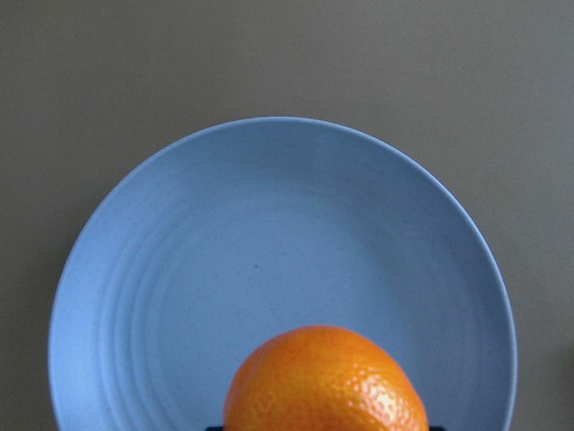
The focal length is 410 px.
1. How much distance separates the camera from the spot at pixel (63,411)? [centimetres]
20.0
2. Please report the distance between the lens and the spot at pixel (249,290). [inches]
9.0
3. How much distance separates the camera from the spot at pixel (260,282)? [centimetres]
22.8
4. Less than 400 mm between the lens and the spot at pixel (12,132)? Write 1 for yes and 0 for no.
1
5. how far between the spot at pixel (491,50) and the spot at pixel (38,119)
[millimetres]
279
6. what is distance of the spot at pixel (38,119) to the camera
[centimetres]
25.9
